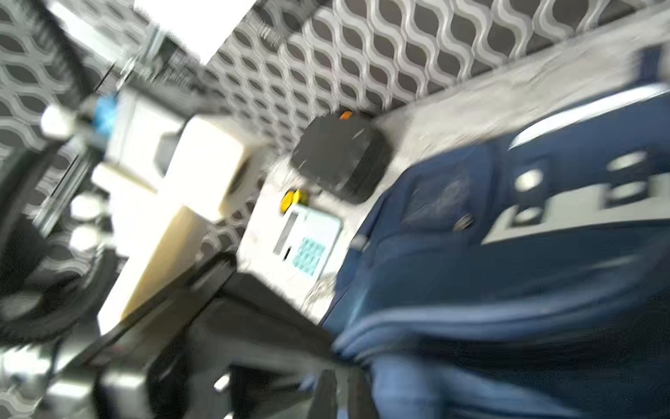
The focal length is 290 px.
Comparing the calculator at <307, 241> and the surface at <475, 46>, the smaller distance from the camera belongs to the surface at <475, 46>.
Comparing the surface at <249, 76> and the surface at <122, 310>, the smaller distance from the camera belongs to the surface at <122, 310>.
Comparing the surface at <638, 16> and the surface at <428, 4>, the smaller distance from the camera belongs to the surface at <638, 16>.
